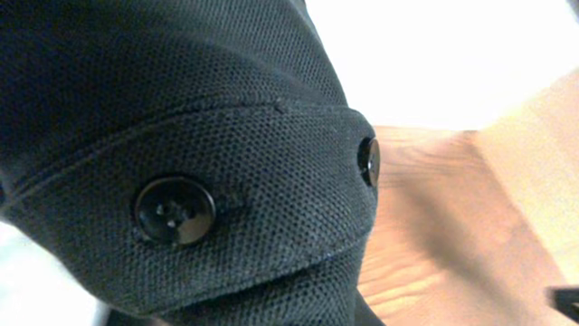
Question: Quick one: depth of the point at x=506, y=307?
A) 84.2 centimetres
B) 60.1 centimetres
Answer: B

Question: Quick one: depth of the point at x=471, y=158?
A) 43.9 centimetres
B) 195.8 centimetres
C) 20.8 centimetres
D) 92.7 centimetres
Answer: D

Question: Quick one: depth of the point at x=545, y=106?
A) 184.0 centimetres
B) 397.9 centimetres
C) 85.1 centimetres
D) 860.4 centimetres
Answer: C

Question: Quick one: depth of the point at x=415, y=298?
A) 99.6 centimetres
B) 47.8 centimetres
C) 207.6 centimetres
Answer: B

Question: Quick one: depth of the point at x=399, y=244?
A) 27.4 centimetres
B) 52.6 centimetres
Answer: B

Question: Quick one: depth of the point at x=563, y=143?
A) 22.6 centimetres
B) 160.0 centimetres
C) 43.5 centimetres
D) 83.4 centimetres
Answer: D

